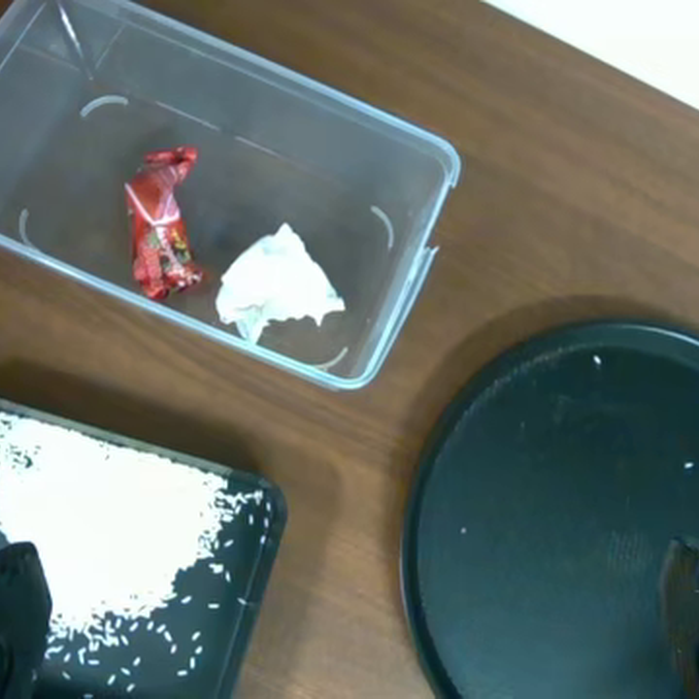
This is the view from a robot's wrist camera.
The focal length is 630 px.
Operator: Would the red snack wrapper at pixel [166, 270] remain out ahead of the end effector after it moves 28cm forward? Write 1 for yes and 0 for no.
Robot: 1
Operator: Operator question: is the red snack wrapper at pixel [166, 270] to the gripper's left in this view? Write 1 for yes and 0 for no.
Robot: 1
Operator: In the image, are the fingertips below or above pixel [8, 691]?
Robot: above
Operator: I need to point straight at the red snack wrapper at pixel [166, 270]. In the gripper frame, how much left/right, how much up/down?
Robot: left: 14.2cm; down: 7.8cm
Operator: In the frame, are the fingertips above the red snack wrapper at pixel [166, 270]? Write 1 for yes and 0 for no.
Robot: 0
